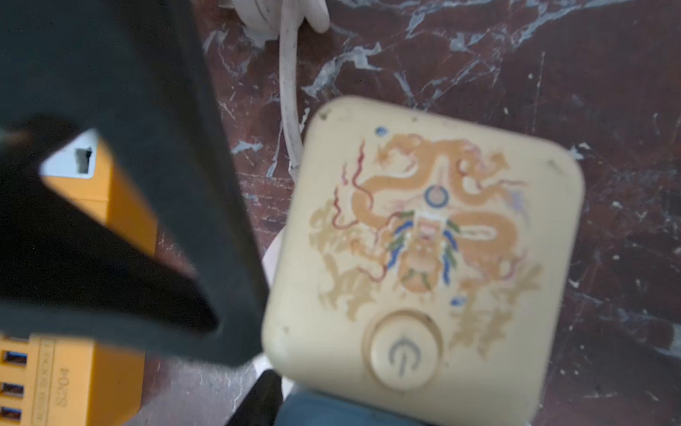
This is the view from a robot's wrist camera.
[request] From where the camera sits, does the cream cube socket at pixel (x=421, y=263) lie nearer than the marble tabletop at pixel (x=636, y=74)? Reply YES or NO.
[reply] YES.
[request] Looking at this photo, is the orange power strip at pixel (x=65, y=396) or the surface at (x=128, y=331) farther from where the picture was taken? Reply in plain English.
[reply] The orange power strip at pixel (x=65, y=396) sits farther back.
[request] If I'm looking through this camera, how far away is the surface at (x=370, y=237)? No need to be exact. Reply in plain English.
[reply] Approximately 60 millimetres.
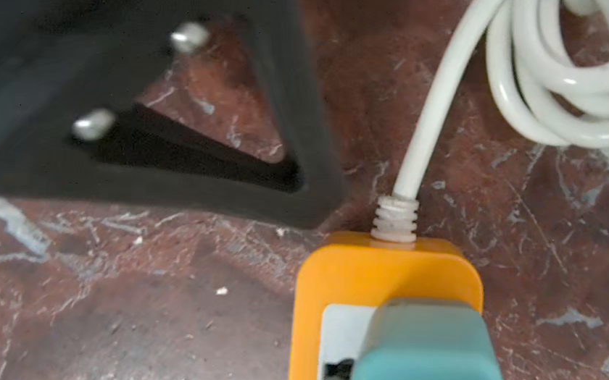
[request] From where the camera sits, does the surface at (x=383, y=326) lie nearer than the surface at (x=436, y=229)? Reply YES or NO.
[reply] YES.
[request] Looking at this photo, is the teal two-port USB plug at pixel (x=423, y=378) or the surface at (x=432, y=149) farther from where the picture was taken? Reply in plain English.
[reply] The surface at (x=432, y=149) sits farther back.
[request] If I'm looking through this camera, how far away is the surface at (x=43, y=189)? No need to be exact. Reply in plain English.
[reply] Approximately 96 millimetres.
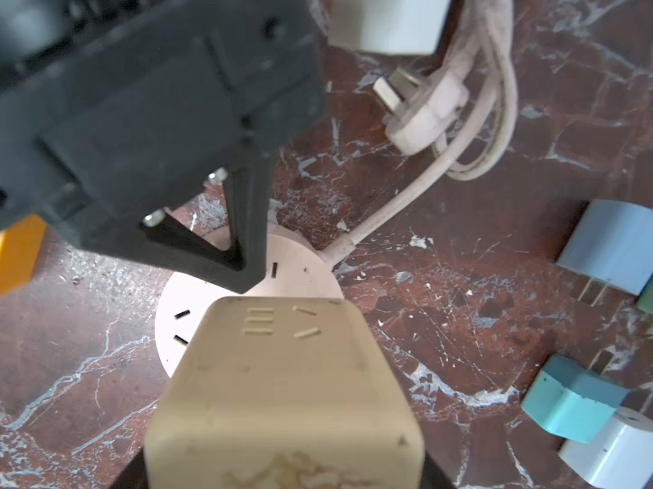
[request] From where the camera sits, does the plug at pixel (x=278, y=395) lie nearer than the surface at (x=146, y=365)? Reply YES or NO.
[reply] YES.
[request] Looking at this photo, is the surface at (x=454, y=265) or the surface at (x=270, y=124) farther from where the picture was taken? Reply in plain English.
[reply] The surface at (x=454, y=265) sits farther back.
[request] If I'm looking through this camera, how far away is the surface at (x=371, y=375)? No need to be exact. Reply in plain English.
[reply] Approximately 71 millimetres.
